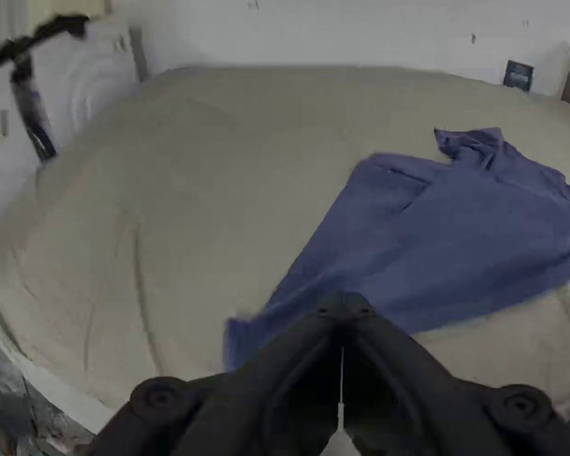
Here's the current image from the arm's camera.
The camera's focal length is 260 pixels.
Distance between point <118, 187> and point <149, 339> please
Use inches. Number only.
=> 12.1
Distance between point <189, 92> and point <249, 174> please
Use inches. Number only.
=> 20.5
Distance between point <484, 41> and point <167, 141> please
Use inches. Number only.
=> 50.2
How much distance separates the camera from point <182, 159>? Use inches. Number only.
=> 18.5
How far away from the viewer does point <484, 41> sit? Use inches. Number only.
=> 26.7
what is distance of point <118, 187> to the camera
Use inches. Number only.
=> 17.2
